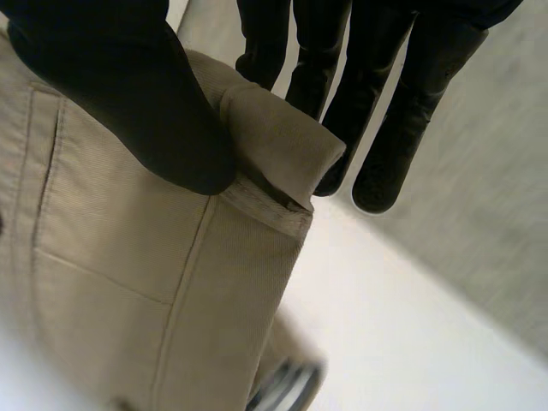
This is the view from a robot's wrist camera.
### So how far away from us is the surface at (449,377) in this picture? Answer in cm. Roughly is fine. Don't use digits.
Forty-four centimetres

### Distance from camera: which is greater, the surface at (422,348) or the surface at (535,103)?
The surface at (535,103)

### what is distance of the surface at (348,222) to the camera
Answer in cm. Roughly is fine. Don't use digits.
Seventy-two centimetres

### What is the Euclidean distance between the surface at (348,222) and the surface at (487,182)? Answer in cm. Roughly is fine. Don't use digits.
Twenty-eight centimetres

